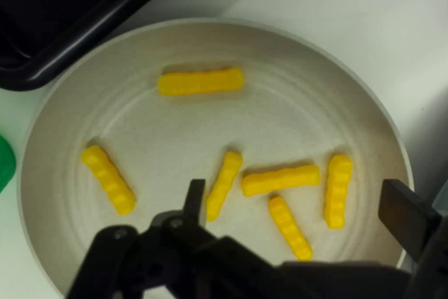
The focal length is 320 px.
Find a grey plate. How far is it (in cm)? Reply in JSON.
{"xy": [179, 126], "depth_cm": 22.2}
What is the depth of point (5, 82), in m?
0.19
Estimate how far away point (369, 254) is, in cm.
22.7
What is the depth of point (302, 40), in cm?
17.7
